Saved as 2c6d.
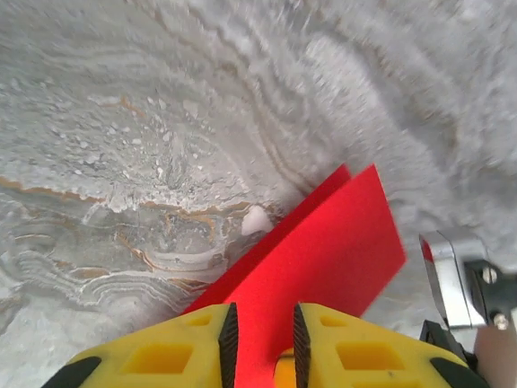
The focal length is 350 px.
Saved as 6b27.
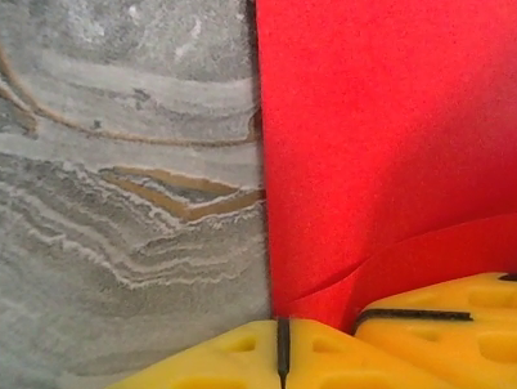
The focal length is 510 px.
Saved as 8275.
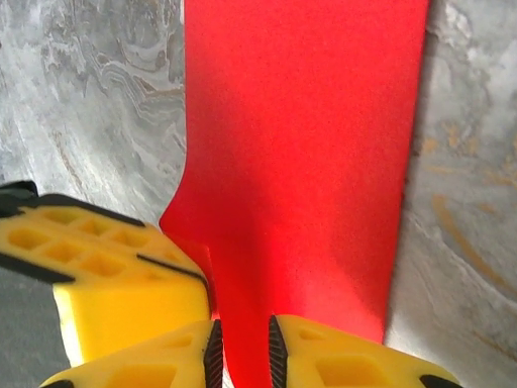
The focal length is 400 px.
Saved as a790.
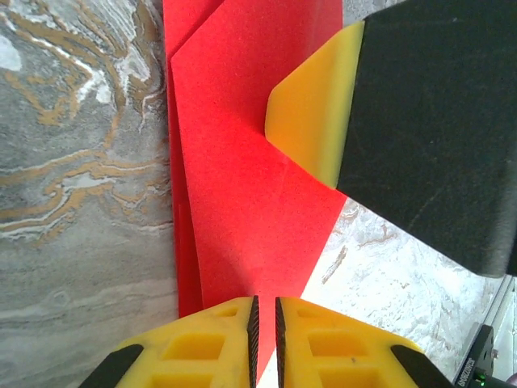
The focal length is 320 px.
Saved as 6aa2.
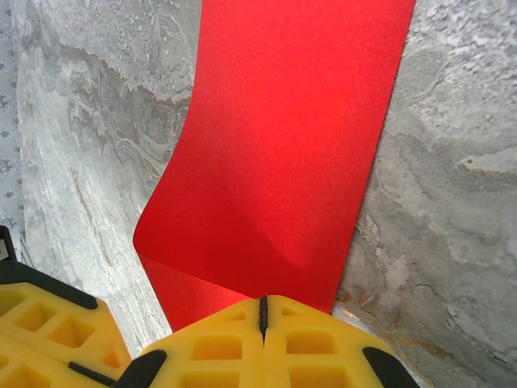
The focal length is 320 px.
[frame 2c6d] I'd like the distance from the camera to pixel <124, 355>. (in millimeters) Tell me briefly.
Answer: About 65 millimetres from the camera.
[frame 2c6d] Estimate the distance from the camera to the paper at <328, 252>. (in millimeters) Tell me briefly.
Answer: Around 223 millimetres.
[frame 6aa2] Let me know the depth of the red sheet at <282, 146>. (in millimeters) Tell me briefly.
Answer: It's about 106 millimetres away.
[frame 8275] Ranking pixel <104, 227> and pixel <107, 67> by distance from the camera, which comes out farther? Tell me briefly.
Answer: Pixel <107, 67>.
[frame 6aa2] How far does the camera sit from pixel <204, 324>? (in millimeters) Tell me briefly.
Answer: It's about 75 millimetres away.
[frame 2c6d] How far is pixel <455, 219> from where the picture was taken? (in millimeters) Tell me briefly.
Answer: About 305 millimetres from the camera.
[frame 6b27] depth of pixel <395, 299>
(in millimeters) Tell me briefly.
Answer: Approximately 108 millimetres.
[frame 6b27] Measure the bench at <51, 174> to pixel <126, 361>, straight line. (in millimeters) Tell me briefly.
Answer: It's about 33 millimetres.
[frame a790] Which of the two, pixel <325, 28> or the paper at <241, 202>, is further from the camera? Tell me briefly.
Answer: Pixel <325, 28>, I'd say.
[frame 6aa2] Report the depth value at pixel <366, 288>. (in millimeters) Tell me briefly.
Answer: I'd estimate 93 millimetres.
